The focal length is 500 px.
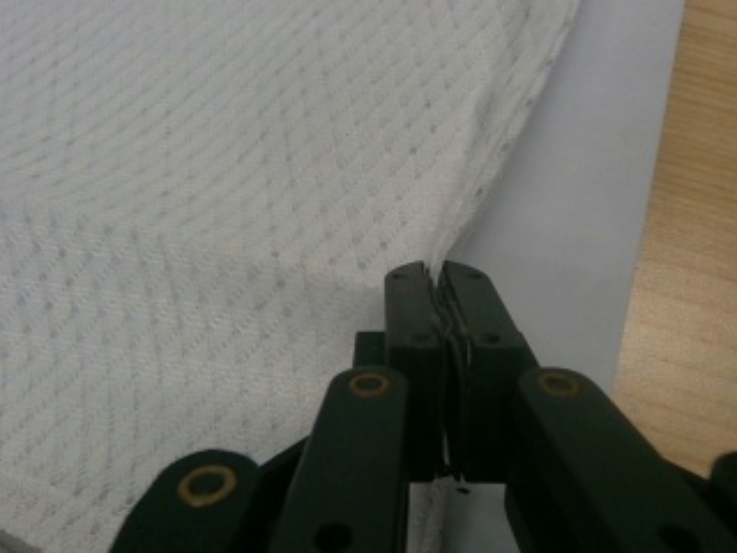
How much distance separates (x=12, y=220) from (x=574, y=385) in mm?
146

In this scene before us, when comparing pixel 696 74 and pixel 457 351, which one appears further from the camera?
pixel 696 74

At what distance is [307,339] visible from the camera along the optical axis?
0.357 feet

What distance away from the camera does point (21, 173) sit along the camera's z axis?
0.14 meters

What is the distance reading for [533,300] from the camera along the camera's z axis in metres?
0.13

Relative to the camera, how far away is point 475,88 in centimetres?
13.2

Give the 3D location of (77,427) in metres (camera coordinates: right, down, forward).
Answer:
(-0.061, 0.032, 0.107)

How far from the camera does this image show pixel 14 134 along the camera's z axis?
15.4 centimetres

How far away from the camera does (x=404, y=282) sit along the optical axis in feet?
0.31

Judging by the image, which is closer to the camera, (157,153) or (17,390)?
(17,390)

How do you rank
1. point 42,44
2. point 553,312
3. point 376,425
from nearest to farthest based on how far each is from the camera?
point 376,425, point 553,312, point 42,44

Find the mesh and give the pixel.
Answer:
[190,208]

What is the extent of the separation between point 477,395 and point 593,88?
0.11 m

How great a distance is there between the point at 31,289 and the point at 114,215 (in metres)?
0.03

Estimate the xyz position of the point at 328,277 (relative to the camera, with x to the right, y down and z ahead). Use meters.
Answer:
(-0.009, 0.000, 0.113)

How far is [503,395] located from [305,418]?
0.04m

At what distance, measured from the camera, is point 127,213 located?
13.7 cm

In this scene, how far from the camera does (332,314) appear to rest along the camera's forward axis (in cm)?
11.0
